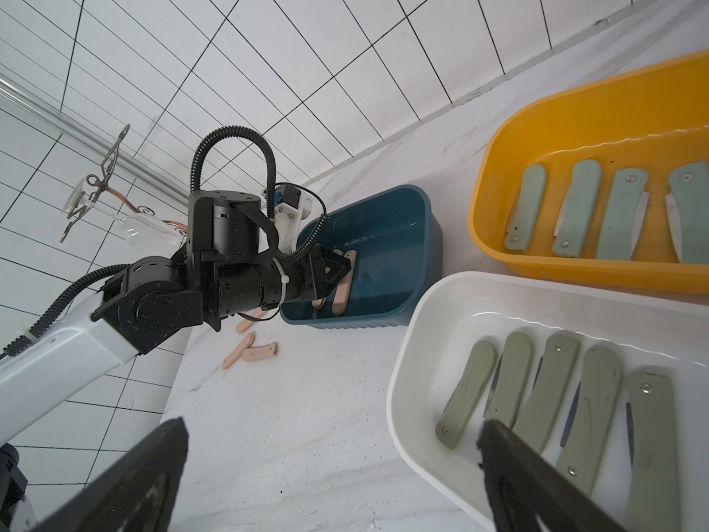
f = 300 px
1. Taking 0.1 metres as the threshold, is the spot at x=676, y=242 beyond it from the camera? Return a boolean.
true
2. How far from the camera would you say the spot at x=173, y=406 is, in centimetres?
~66.9 centimetres
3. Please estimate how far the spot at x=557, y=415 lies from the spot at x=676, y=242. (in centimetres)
~15.3 centimetres
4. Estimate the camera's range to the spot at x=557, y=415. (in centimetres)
~25.0 centimetres
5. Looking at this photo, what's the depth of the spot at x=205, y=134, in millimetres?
~638 millimetres
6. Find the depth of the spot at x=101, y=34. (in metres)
~0.475 metres
